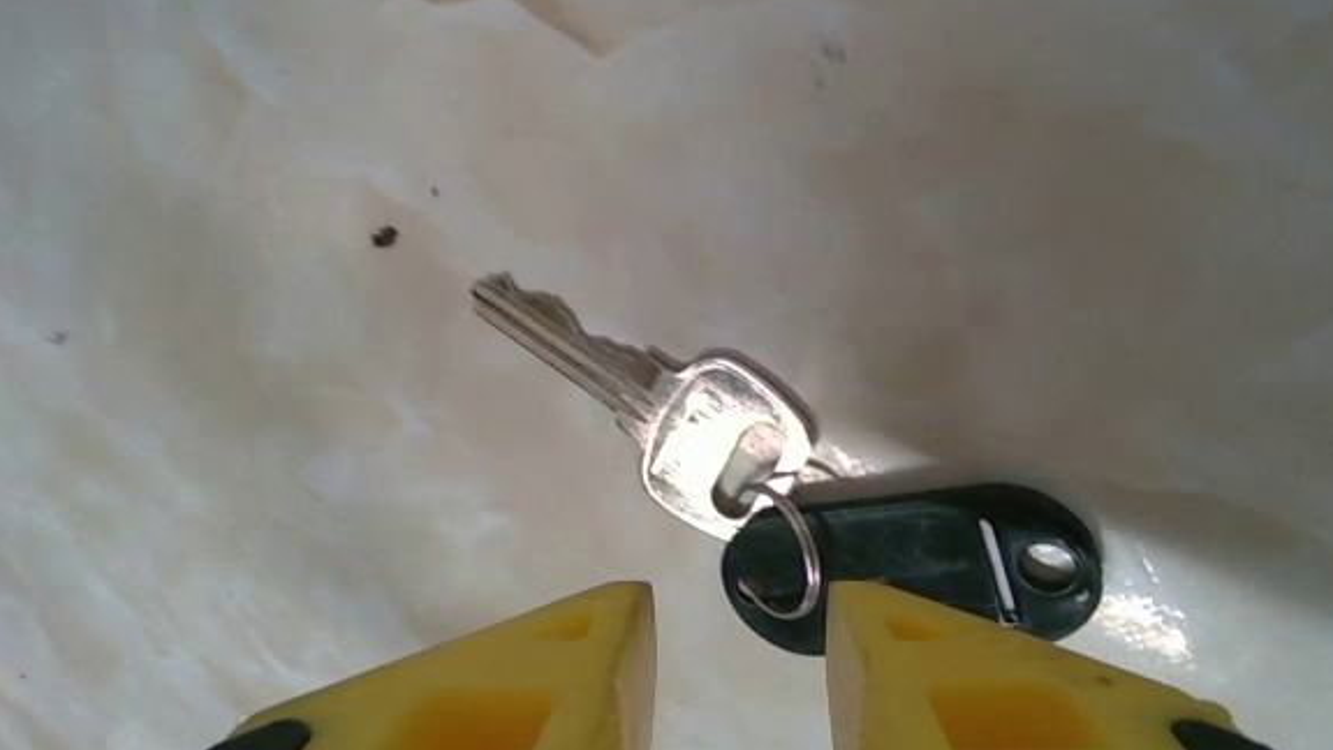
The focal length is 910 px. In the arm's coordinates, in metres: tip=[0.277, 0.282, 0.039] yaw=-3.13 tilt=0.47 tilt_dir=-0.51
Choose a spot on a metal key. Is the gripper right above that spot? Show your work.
Metal key: pixel (697, 415)
Spot straight below the gripper: (823, 513)
Error right in the image ~ -0.018 m
Error up in the image ~ 0.010 m
Image right, in the arm's axes = (cos(yaw), sin(yaw)) = (cos(-3.13), sin(-3.13)) = (-1.000, -0.012)
Image up, in the arm's axes = (-sin(yaw), cos(yaw)) = (0.012, -1.000)
Move = error right * image right + error up * image up = -0.018 * (-1.000, -0.012) + 0.010 * (0.012, -1.000) = (0.018, -0.010) m
New position = tip + move = (0.277, 0.282) + (0.018, -0.010) = (0.295, 0.272) m
Distance to move = sqrt(0.018**2 + (-0.010)**2) = 0.021 m
Lined up (within 0.02 m)? 0.021 >= 0.02, so no
